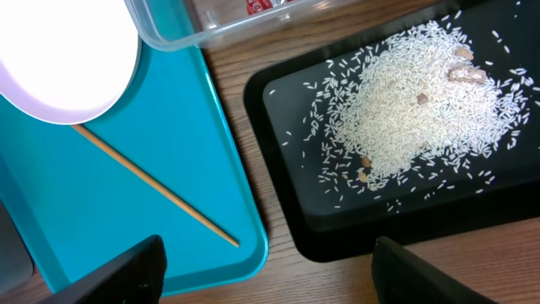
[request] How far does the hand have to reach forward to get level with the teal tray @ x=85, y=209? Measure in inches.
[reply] 7.8
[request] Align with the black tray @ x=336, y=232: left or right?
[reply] right
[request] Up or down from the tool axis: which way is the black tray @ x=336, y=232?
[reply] down
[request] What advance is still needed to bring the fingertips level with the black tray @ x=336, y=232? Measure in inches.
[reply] 6.1
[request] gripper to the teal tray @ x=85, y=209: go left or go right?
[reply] left
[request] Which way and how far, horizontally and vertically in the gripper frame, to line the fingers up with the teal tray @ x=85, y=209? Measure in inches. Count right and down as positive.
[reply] -8.8, 5.2
